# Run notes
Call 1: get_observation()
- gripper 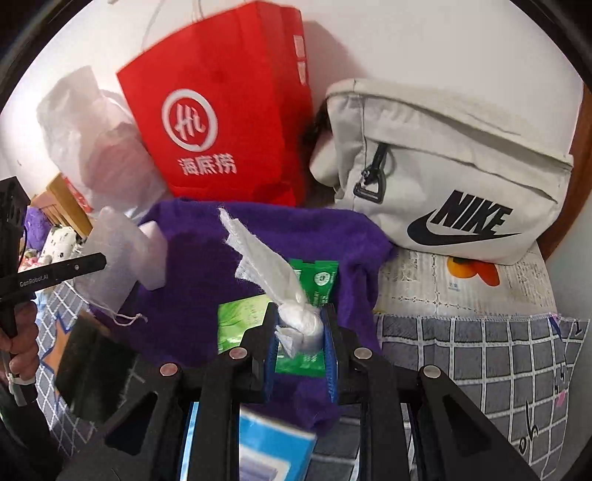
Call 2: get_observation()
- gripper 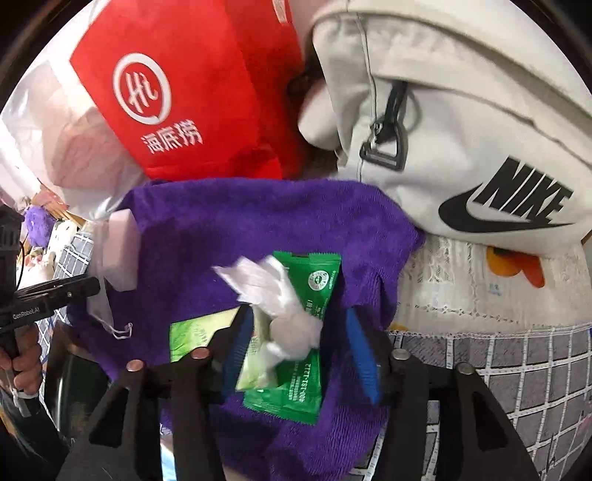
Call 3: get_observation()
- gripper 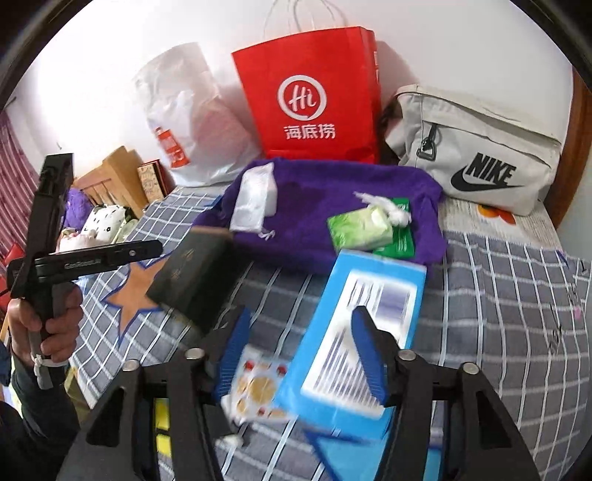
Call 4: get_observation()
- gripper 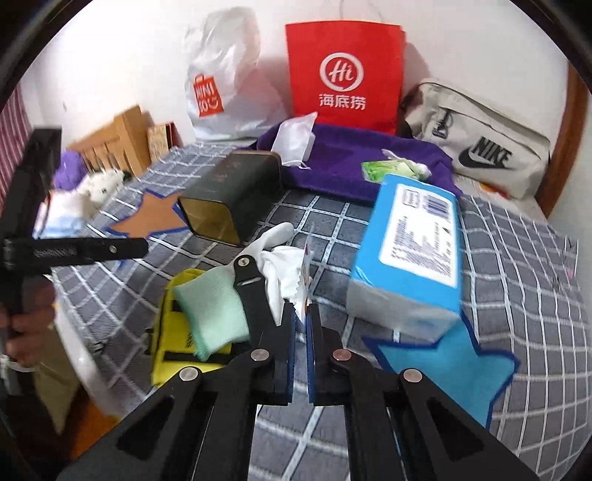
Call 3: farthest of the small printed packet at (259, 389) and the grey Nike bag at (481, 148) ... the grey Nike bag
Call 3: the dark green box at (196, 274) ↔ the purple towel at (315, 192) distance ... 0.240m
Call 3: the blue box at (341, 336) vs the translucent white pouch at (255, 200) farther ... the translucent white pouch
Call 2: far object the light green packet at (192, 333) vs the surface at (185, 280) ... the surface at (185, 280)
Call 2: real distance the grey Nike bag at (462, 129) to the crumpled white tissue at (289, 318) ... 0.156m
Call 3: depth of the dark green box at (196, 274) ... 0.235m
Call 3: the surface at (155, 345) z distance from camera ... 0.247m
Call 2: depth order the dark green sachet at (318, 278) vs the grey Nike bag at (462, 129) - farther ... the dark green sachet
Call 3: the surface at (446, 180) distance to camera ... 0.302m
